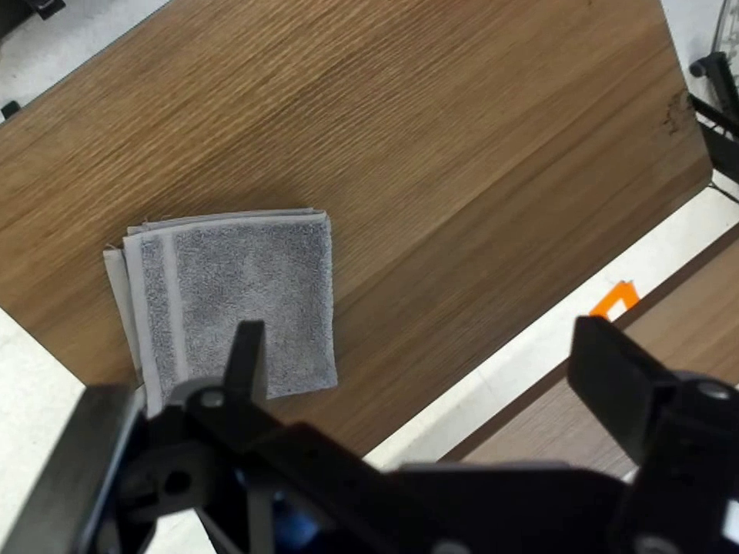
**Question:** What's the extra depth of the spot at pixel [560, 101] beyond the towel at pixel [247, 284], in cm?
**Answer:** about 7.4 centimeters

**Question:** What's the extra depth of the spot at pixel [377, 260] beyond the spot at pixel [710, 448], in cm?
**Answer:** about 41.5 centimeters

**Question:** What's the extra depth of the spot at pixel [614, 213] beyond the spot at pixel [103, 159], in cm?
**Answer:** about 18.2 centimeters

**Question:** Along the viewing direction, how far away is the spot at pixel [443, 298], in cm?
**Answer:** about 54.7 centimeters

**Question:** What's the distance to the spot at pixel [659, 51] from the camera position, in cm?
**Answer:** about 54.9 centimeters

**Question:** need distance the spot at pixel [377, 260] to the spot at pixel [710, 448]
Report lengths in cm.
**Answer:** about 42.0 centimeters

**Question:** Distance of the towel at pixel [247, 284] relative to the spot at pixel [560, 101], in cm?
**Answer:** about 32.7 centimeters

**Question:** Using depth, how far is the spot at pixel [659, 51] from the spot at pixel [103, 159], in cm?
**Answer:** about 50.2 centimeters

